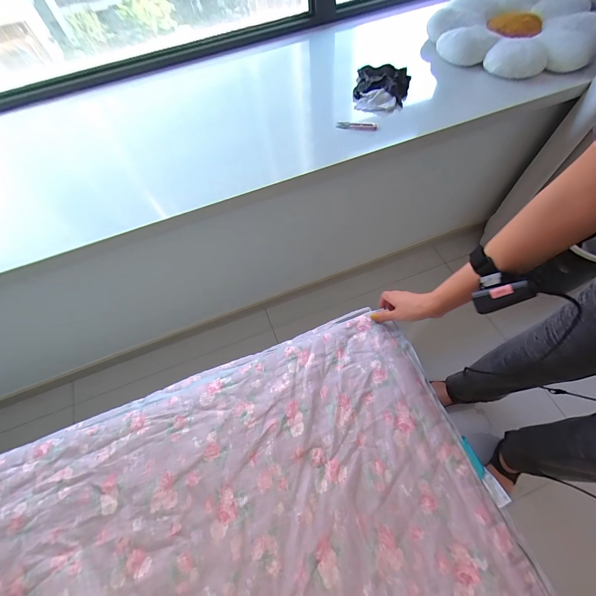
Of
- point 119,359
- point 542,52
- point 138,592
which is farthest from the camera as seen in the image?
point 119,359

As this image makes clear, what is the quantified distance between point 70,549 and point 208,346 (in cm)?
79.0

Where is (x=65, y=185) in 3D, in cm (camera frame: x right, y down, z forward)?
(-124.2, -60.2, 155.7)

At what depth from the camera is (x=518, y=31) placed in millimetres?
851

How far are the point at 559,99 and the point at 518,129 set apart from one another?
101 mm

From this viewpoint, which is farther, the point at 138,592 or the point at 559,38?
the point at 559,38

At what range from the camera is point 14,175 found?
1318 millimetres

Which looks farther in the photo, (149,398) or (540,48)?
(540,48)

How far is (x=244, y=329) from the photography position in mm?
1214

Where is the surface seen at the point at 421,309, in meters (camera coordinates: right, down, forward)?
(0.213, 0.019, 0.502)

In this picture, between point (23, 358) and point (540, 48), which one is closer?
point (540, 48)

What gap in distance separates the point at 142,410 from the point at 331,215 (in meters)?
0.698

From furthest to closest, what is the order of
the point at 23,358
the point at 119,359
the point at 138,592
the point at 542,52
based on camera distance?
1. the point at 119,359
2. the point at 23,358
3. the point at 542,52
4. the point at 138,592

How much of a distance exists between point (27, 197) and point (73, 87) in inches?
33.34

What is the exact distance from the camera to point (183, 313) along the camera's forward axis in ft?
3.584

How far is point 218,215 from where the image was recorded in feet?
2.338

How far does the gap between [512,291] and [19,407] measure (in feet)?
5.035

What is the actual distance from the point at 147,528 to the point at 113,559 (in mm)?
54

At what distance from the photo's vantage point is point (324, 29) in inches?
40.05

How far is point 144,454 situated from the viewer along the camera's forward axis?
47.5 centimetres

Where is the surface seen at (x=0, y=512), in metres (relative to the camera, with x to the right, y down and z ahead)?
(-0.462, 0.333, 0.453)

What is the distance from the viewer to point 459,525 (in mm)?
412

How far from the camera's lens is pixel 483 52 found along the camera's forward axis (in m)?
0.821
